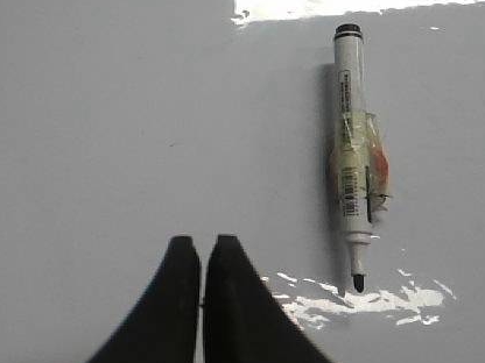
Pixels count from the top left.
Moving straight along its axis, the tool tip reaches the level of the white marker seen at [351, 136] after 6 inches.
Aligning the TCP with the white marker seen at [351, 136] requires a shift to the right.
